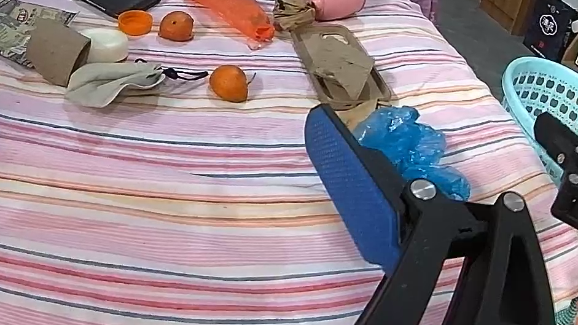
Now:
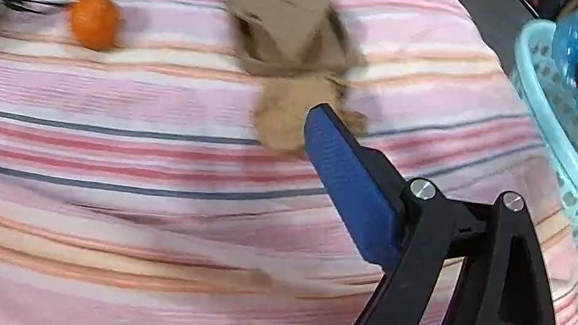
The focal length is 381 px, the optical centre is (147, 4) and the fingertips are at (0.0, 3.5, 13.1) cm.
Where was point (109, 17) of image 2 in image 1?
[242, 80]
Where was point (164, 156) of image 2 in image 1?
[292, 156]
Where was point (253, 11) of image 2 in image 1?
[330, 70]
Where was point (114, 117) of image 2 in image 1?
[258, 138]
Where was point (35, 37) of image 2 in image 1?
[187, 96]
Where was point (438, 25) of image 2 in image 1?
[441, 70]
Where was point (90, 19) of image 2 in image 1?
[228, 82]
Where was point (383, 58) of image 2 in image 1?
[408, 94]
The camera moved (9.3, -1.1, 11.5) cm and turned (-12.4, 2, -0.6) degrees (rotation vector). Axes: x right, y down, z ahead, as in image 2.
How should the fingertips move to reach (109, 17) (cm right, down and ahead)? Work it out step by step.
Same point in image 1: (242, 80)
Lens distortion: small
Without the rotation = (242, 80) rotated by (12.4, -2, 0.6) degrees = (226, -3)
Parallax in x = 226 - 109 = 117 px
Pixels from centre = 226 - 147 = 79 px
Depth = (focal length * move right - pixels from centre * move ahead) / parallax = (381 * 9.3 - 79 * 11.5) / 117 = (3543.3 - 908.5) / 117 = 2634.8 / 117 = 22.5 cm
Right of the camera = (x - centre x) * depth / focal length = (109 - 147) * 22.5 / 381 = -2.2 cm
Down from the camera = (y - centre y) * depth / focal length = (17 - 4) * 22.5 / 381 = 0.8 cm
From the fingertips = (right, down, depth) - fingertips = (-2.2, 0.8, 22.5) - (0.0, 3.5, 13.1) = (-2.2, -2.7, 9.4) cm
Between the fingers? no
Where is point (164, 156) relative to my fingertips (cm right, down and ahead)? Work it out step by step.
Same point in image 1: (292, 156)
Lens distortion: too large to triangulate
Depth: about 16.4 cm
Right of the camera: about 0.8 cm
Down from the camera: about 7.0 cm
From the fingertips = (right, down, depth) - fingertips = (0.8, 7.0, 16.4) - (0.0, 3.5, 13.1) = (0.8, 3.5, 3.3) cm
Between the fingers? no
